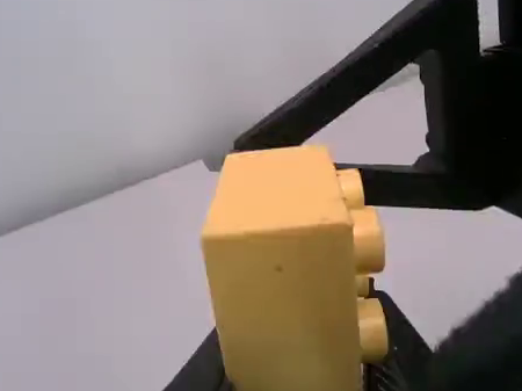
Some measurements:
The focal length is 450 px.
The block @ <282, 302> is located 0.04 meters from the end effector's fingertips.
